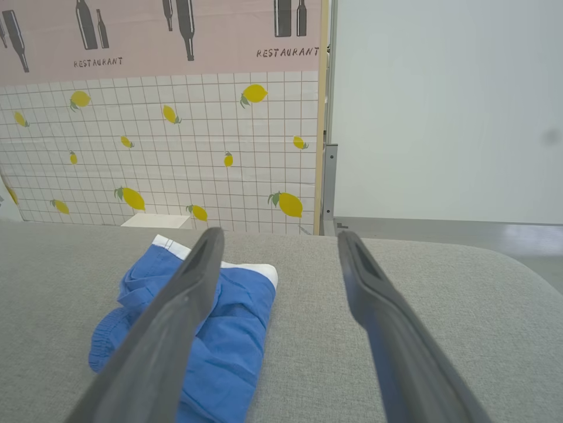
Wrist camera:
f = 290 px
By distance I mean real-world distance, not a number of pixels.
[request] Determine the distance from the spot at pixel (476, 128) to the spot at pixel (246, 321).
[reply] About 1.06 meters
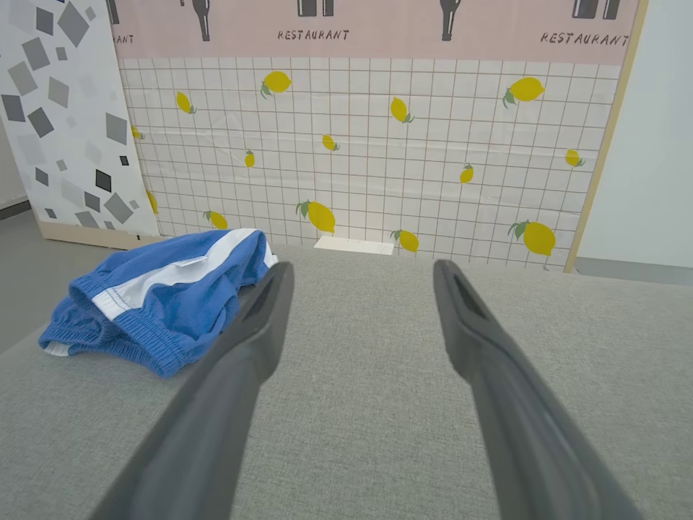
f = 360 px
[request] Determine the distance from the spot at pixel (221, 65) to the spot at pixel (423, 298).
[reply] About 0.86 meters
